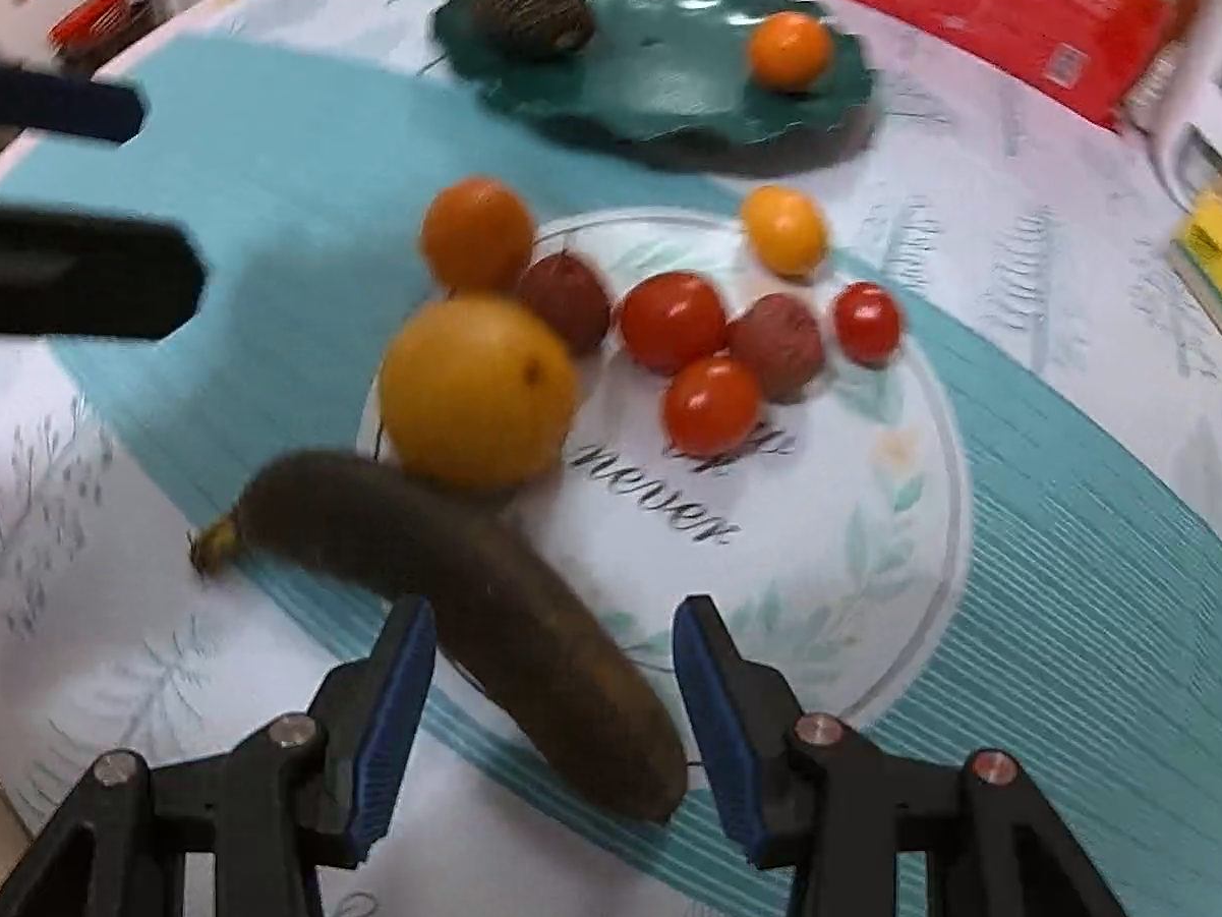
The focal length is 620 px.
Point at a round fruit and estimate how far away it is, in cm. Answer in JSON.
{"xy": [479, 384], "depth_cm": 14.5}
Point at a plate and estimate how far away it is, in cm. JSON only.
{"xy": [660, 66], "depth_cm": 27.5}
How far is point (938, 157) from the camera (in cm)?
26.1
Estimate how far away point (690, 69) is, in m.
0.275
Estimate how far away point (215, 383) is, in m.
0.199
